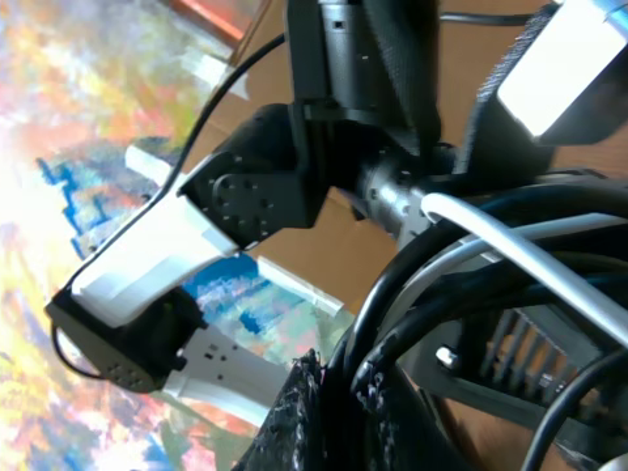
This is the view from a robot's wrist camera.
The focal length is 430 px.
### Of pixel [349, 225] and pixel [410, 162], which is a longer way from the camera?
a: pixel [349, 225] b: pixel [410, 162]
a: pixel [349, 225]

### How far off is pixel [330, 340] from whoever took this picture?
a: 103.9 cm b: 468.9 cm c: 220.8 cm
a: 103.9 cm

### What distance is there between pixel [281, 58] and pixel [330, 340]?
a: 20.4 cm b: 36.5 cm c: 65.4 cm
c: 65.4 cm

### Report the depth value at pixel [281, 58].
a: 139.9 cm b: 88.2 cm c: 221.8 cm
b: 88.2 cm

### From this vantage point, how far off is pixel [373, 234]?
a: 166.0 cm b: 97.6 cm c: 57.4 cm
b: 97.6 cm

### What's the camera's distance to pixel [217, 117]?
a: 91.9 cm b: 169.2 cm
a: 91.9 cm

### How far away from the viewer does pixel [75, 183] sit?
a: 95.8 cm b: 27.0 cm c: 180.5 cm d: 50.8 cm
a: 95.8 cm

